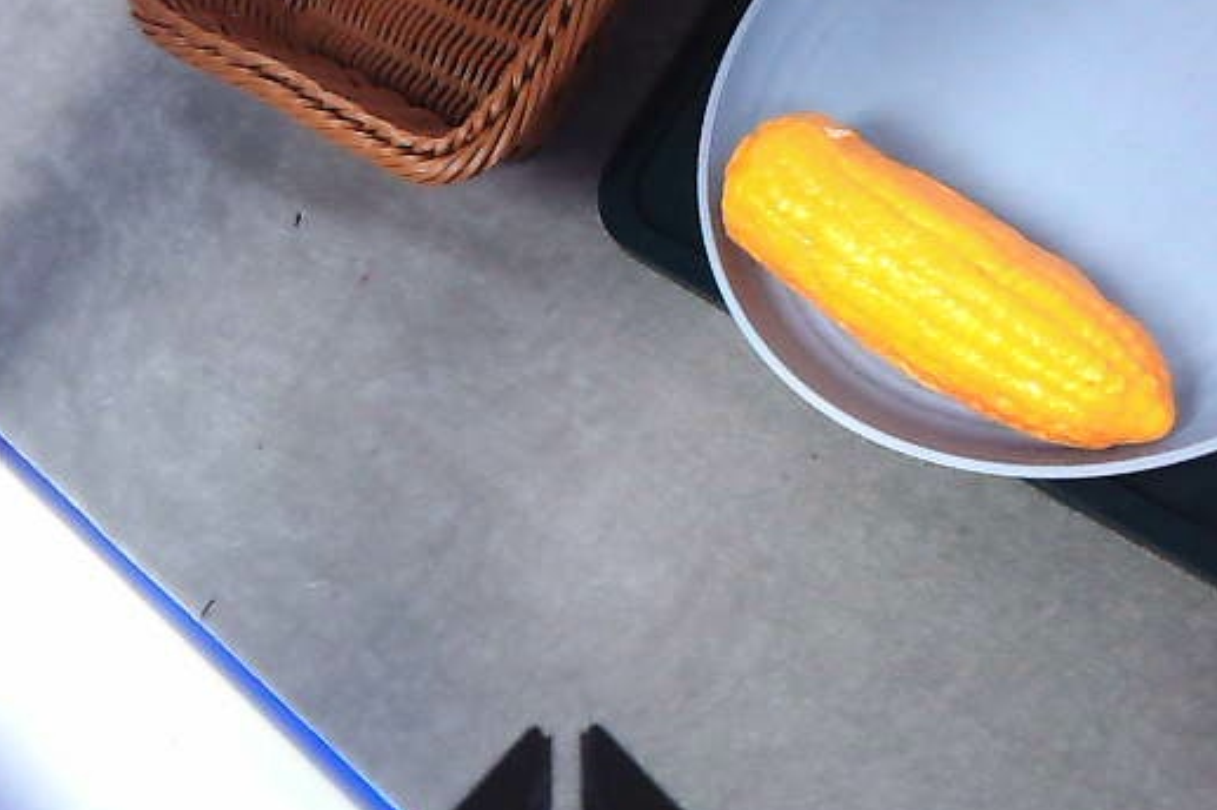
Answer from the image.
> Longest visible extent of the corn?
13.4 cm.
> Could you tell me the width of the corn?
4.5 cm.
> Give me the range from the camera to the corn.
27.0 cm.
